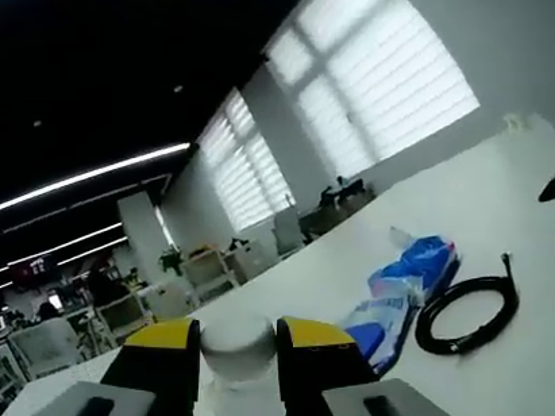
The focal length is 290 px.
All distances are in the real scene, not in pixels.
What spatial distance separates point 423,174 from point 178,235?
4.520m

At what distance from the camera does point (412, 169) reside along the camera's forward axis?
2209 mm

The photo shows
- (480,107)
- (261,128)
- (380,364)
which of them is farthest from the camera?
(261,128)

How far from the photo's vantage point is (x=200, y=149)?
15.139ft

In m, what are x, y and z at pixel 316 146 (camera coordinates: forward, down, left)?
(2.888, -0.625, -0.410)

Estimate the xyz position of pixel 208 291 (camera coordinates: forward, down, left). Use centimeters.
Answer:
(286.1, 88.1, 70.5)

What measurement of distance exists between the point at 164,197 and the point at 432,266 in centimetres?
528.9

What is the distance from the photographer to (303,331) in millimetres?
100

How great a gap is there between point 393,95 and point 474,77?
73.8cm

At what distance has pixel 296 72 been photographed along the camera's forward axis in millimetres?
2733

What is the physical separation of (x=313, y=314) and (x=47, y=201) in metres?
4.862

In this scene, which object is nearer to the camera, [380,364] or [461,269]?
[380,364]

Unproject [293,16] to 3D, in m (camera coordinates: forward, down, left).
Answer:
(2.476, -1.953, -0.220)

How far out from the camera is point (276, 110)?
10.244 feet

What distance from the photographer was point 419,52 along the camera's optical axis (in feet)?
5.887

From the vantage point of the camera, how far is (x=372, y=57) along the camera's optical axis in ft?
6.905

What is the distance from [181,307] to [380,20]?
327.9cm

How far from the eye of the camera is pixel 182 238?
510.4 centimetres

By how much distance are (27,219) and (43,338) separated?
3021mm

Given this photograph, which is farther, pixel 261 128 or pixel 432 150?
pixel 261 128

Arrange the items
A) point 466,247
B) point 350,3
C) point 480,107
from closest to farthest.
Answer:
point 466,247
point 480,107
point 350,3

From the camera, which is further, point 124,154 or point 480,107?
point 124,154

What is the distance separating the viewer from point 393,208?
1.117 meters
